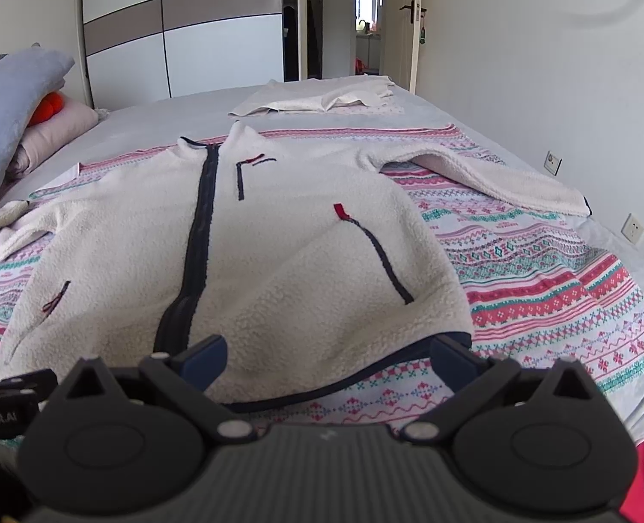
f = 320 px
1. Estimate how far from the lens the white cloth @ x=323, y=100 is. Use inches. Round it. Use a full sentence.
The z-distance from the camera to the white cloth @ x=323, y=100 is 36 inches.
2. Of the two, the point at x=63, y=271 and the point at x=436, y=17, which one is farther back? Use a full sentence.
Between the point at x=63, y=271 and the point at x=436, y=17, the object deeper in the scene is the point at x=436, y=17.
3. what's the real distance the patterned sheet @ x=537, y=286 to the white cloth @ x=323, y=100
Use inches. Round it. Use a full sentence.
The distance separating the patterned sheet @ x=537, y=286 and the white cloth @ x=323, y=100 is roughly 33 inches.
